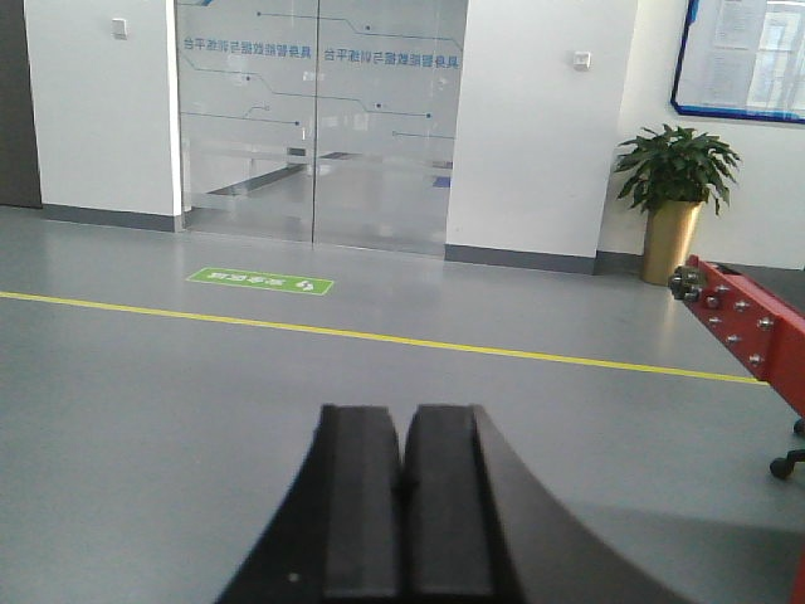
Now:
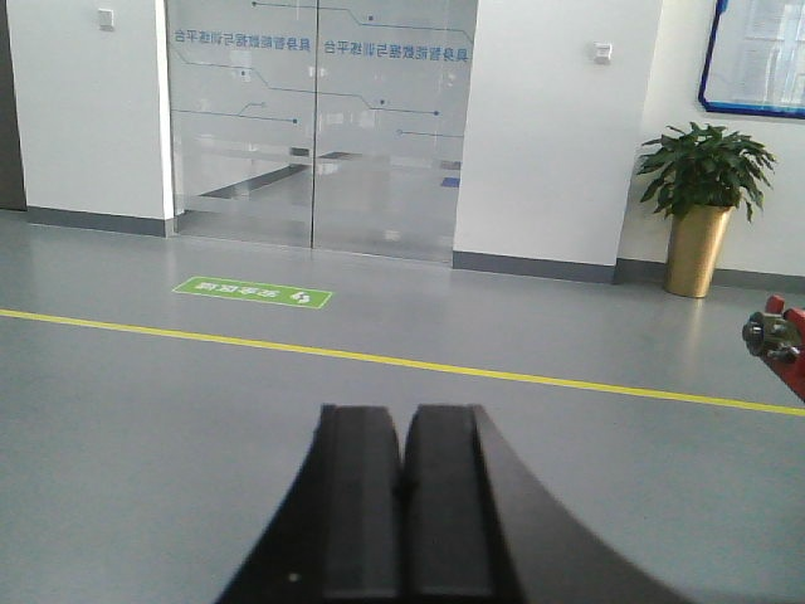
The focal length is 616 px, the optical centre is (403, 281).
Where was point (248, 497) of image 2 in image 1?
[271, 444]
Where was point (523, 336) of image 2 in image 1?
[509, 318]
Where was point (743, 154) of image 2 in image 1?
[711, 153]
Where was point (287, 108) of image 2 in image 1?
[289, 112]
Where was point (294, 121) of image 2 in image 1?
[296, 123]
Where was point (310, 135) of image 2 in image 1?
[310, 136]
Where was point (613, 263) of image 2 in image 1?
[593, 255]
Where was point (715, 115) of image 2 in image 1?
[686, 117]
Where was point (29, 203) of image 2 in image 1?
[45, 200]
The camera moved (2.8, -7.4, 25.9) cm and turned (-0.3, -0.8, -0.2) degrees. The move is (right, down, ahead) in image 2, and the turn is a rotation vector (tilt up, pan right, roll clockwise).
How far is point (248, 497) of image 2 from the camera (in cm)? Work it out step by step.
Same point in image 1: (271, 444)
Lens distortion: small
Without the rotation = (271, 444) rotated by (0.3, 0.8, 0.2) degrees = (280, 440)
Parallax in y = 440 - 497 = -57 px
Pixels from centre = 440 - 281 = 159 px
Depth = (focal length * move down - pixels from centre * move ahead) / parallax = (616 * (-7.4) - 159 * 25.9) / (-57) = (-4558.4 - 4118.1) / (-57) = -8676.5 / (-57) = 152.2 cm
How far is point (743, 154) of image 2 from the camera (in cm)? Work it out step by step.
Same point in image 1: (711, 153)
Lens distortion: small
Without the rotation = (711, 153) rotated by (0.3, 0.8, 0.2) degrees = (723, 150)
Parallax in x = 723 - 743 = -20 px
Pixels from centre = 723 - 403 = 320 px
Depth = (focal length * move right - pixels from centre * move ahead) / parallax = (616 * 2.8 - 320 * 25.9) / (-20) = (1724.8 - 8288) / (-20) = -6563.2 / (-20) = 328.2 cm
